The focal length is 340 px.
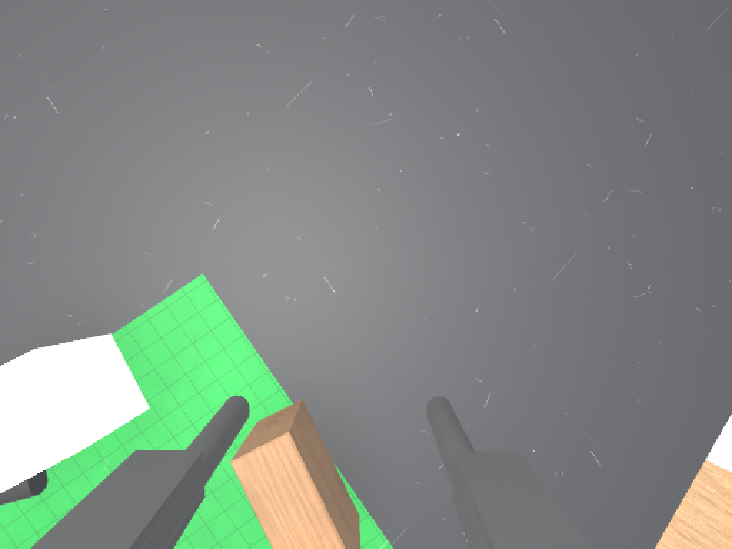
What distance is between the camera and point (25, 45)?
0.671ft

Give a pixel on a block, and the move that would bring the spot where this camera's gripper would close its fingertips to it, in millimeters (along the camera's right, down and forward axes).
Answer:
[296, 483], offset (-21, 42, 18)

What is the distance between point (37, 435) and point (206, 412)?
7.4 cm

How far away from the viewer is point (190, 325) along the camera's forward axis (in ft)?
0.67

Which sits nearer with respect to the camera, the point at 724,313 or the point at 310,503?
the point at 310,503

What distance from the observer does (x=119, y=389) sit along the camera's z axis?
0.610ft

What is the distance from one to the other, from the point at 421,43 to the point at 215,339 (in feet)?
0.74

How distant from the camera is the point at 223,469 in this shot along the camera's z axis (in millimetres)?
202

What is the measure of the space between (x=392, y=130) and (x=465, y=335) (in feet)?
0.45

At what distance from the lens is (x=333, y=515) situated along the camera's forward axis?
164 mm

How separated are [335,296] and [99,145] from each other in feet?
0.56

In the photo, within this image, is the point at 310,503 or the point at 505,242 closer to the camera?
the point at 310,503

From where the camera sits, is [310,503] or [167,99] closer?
[310,503]

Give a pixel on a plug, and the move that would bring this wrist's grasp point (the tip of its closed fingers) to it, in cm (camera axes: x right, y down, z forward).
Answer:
(25, 489), offset (-17.6, 6.2, 4.6)

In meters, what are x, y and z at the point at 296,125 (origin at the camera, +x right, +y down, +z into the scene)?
(-0.043, -0.093, 0.211)

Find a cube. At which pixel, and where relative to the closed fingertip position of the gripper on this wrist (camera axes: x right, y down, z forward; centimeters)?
(62, 403), offset (-12.5, 0.2, 1.2)

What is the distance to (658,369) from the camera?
0.22 meters

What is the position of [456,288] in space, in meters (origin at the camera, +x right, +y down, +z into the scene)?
(0.057, 0.009, 0.212)

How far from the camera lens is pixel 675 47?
8.82 inches

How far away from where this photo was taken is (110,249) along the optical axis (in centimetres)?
20.3
